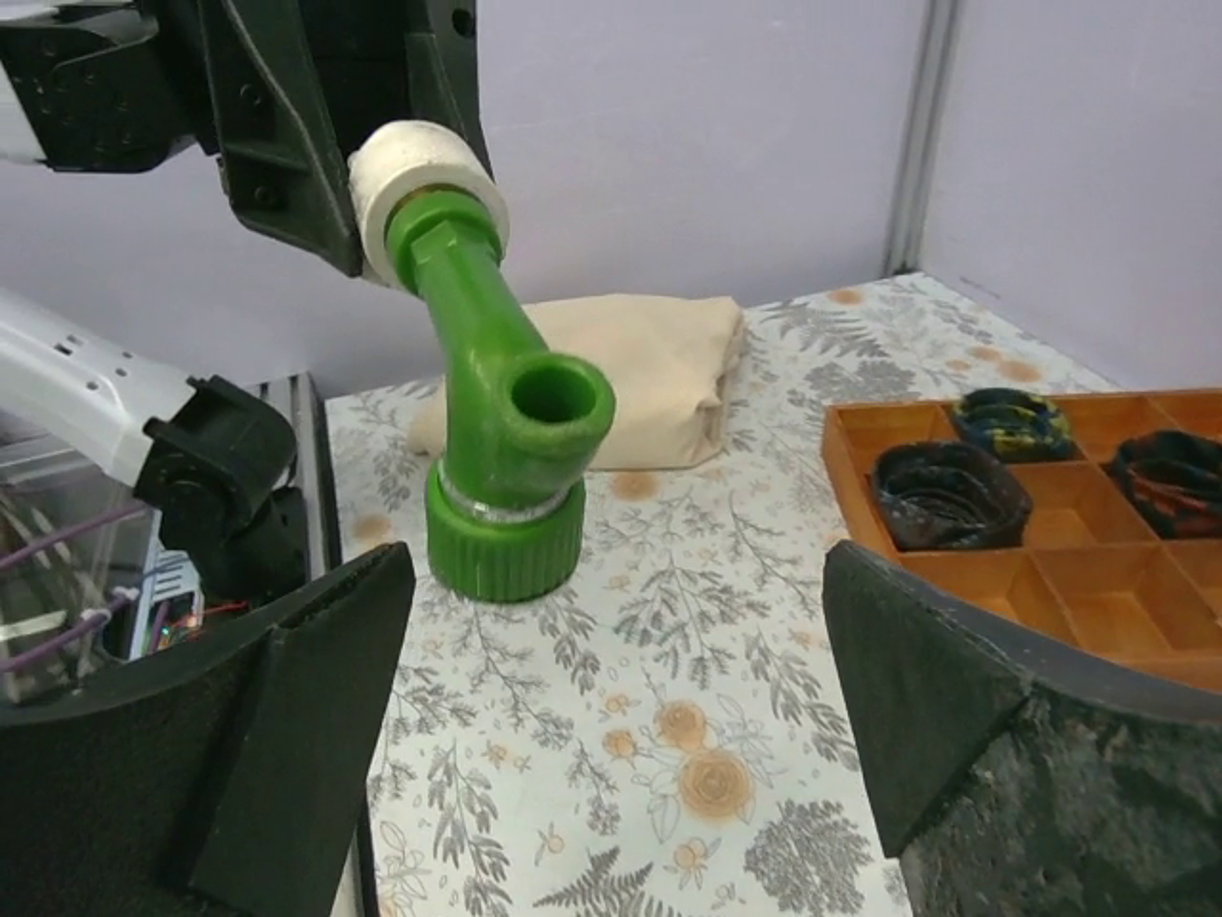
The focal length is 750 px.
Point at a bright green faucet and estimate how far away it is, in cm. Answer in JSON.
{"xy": [531, 409], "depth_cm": 12.6}
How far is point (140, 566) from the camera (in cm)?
56.1
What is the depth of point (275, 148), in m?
0.230
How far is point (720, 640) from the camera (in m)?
0.480
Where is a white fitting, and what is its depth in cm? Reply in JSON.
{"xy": [409, 157], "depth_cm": 17.8}
